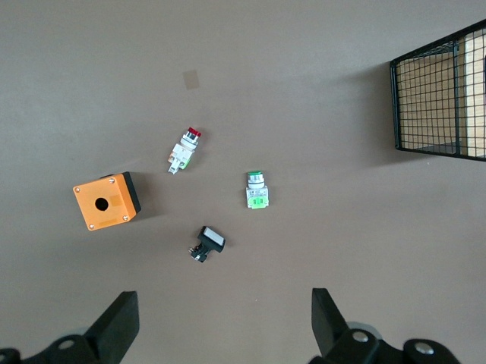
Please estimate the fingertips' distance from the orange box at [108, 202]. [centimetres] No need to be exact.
37 cm

